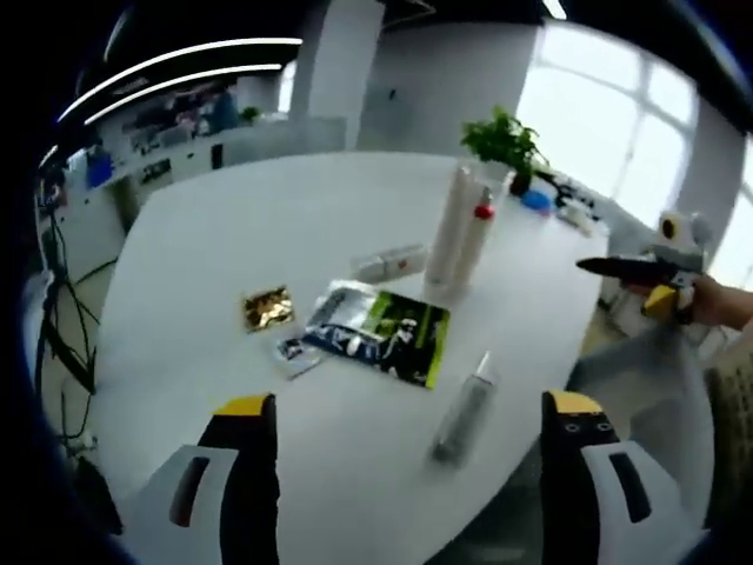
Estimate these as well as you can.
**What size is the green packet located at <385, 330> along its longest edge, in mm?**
Approximately 156 mm.

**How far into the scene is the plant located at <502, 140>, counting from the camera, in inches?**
Around 33.8 in.

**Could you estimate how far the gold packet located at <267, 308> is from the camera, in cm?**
Its depth is about 27.0 cm.

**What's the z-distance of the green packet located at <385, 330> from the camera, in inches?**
It's about 11.0 in away.

